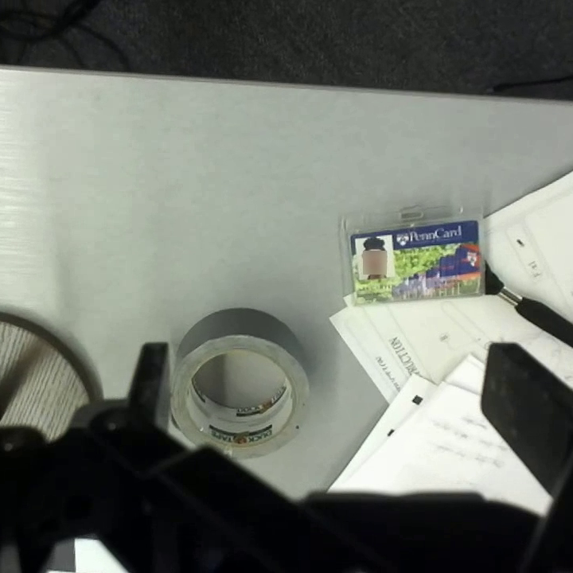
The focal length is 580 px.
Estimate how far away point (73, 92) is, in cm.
40.2
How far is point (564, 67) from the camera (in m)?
1.15
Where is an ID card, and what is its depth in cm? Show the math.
Position in the image: (415, 263)
Edges: (352, 266), (481, 257)
Size in the image = √((481 - 352)² + (266 - 257)²) = 129 px
Actual size ≈ 8.9 cm
Depth = focal length × actual size / size in the image = 580 × 8.9 / 129 = 40.0 cm
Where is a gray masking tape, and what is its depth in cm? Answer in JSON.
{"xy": [224, 422], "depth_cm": 46.3}
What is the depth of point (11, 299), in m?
0.46
